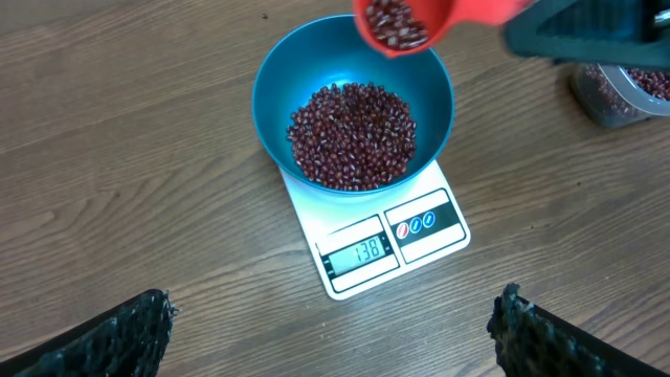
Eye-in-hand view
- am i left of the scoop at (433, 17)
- yes
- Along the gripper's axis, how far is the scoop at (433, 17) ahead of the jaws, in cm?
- 15.1 cm
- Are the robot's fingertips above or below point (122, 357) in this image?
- above
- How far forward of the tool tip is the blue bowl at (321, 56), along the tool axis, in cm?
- 28.3 cm
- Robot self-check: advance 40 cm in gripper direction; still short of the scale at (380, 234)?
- no
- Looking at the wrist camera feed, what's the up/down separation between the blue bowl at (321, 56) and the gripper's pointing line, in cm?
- up: 4.3 cm
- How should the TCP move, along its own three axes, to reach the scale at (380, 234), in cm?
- right: 4.3 cm, down: 11.3 cm, forward: 20.8 cm
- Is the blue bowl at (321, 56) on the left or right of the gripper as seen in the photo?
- left
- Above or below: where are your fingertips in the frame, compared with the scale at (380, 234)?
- below
